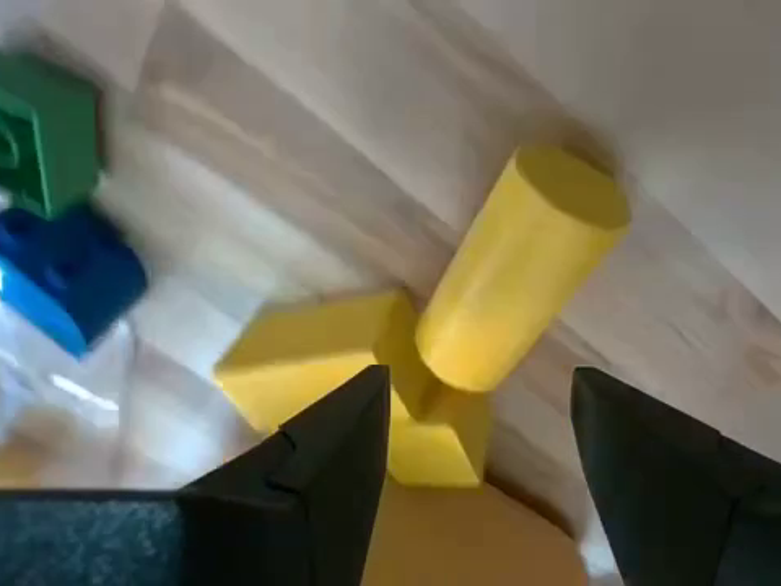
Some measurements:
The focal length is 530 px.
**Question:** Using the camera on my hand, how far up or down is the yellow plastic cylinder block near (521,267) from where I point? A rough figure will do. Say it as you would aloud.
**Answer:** Two centimetres up

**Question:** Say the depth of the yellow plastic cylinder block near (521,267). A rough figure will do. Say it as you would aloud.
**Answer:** Eleven centimetres

